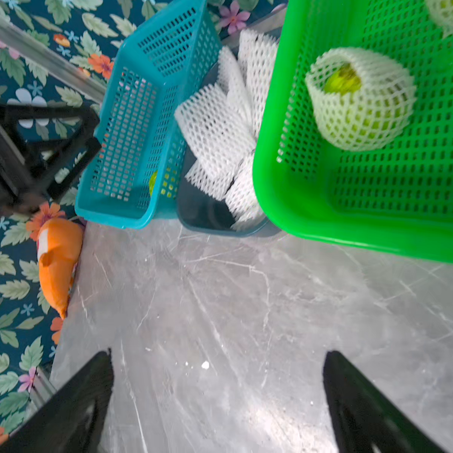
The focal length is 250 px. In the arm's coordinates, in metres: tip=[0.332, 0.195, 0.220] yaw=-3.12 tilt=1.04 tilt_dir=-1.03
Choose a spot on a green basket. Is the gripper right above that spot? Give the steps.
Green basket: pixel (424, 242)
Where the gripper would land: (353, 344)
Gap right in the picture ≈ 0.071 m
Gap up in the picture ≈ 0.058 m
Picture right, in the arm's axes = (cos(yaw), sin(yaw)) = (cos(-3.12), sin(-3.12)) = (-1.000, -0.022)
Picture up, in the arm's axes = (-sin(yaw), cos(yaw)) = (0.022, -1.000)
Move = gap right × picture right + gap up × picture up = 0.071 × (-1.000, -0.022) + 0.058 × (0.022, -1.000) = (-0.070, -0.060) m
Goal = tip + move = (0.332, 0.195) + (-0.070, -0.060) = (0.262, 0.135) m
Length of the move = √((-0.070)² + (-0.060)²) = 0.092 m
Lined up (within 0.02 m)? 0.092 ≥ 0.02, so no
